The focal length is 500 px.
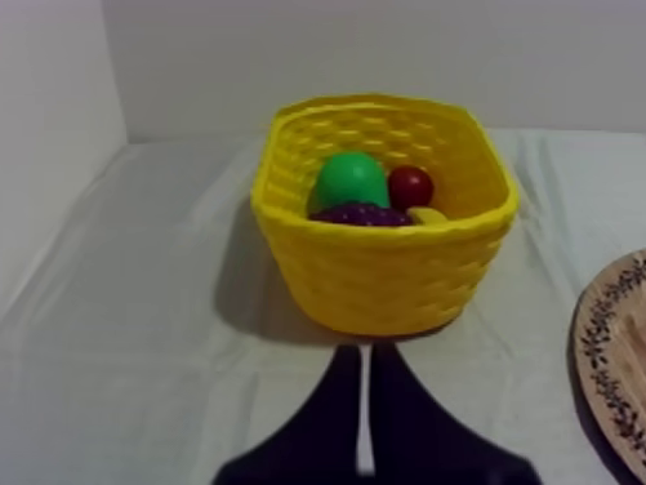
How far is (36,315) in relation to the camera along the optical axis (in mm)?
444

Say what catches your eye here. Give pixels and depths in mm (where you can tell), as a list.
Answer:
- small red fruit (410, 187): 479 mm
- basket (384, 284): 346 mm
- grapes (360, 216)
- green pear (350, 181): 450 mm

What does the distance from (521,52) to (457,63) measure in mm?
93

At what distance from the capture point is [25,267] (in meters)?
0.49

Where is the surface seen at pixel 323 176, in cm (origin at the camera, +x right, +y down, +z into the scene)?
(0.0, -6.2, 46.5)

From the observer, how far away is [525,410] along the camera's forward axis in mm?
298

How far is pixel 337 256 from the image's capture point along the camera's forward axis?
13.23 inches

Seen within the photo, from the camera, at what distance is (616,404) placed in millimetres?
284

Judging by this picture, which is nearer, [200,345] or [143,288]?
[200,345]

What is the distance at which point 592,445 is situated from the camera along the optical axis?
0.884 ft

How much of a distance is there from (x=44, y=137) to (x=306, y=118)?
327 mm

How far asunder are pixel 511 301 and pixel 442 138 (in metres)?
0.18

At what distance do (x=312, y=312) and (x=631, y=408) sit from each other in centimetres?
24.9

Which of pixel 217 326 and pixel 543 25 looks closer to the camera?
pixel 217 326

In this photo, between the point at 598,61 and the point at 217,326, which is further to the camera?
the point at 598,61

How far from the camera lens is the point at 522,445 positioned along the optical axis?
11.03 inches

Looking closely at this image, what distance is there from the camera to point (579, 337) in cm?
33.7

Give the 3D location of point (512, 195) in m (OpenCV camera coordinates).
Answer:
(0.137, -0.035, 0.344)
